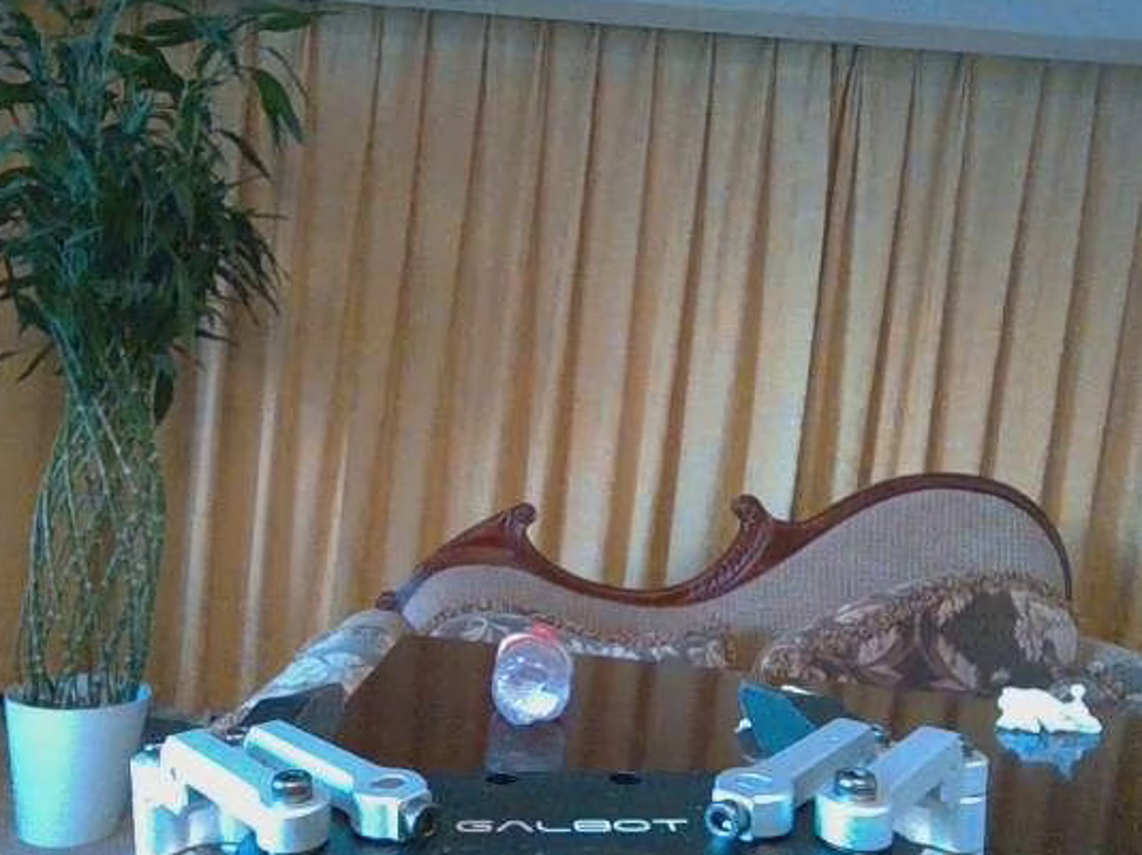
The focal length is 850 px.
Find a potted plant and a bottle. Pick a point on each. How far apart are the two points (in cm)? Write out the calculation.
Potted plant: at (101, 206), depth ≈ 186.1 cm
Bottle: at (533, 665), depth ≈ 68.4 cm
Offset across the image ≈ 120.9 cm
Depth offset = 186.1 − 68.4 = 117.7 cm
Straight-line distance = √(offset across the image² + depth offset²) = √(120.9² + 117.7²) = 168.7 cm
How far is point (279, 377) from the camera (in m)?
2.690
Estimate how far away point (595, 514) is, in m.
2.659
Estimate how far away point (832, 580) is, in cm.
204.3
